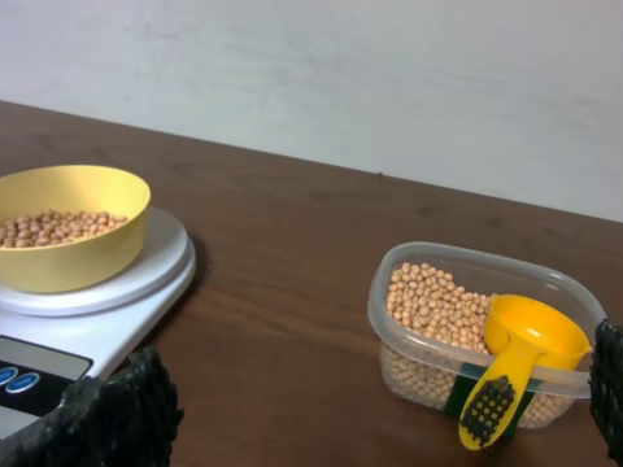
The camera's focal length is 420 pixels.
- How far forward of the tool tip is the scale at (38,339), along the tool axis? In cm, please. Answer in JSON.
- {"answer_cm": 13.9}
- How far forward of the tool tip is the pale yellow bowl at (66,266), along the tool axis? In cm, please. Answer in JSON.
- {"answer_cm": 15.6}
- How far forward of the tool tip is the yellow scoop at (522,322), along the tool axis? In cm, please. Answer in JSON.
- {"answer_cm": 16.5}
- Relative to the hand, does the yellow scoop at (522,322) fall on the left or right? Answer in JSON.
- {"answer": "right"}
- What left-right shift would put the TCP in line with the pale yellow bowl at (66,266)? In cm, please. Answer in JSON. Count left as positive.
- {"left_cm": 18.9}
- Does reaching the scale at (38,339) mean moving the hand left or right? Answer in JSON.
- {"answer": "left"}
